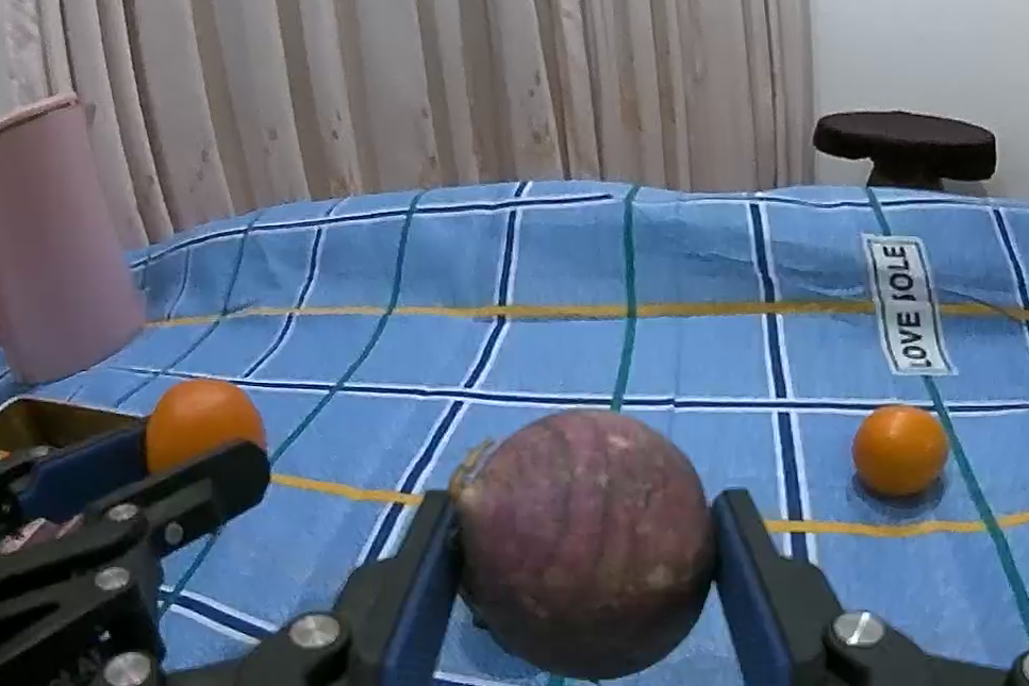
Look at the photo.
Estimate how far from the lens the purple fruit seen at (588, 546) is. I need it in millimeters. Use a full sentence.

From the viewpoint of this photo, the purple fruit seen at (588, 546) is 96 mm away.

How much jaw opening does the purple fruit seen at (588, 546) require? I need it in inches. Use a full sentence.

Width-wise, the purple fruit seen at (588, 546) comes in at 1.7 in.

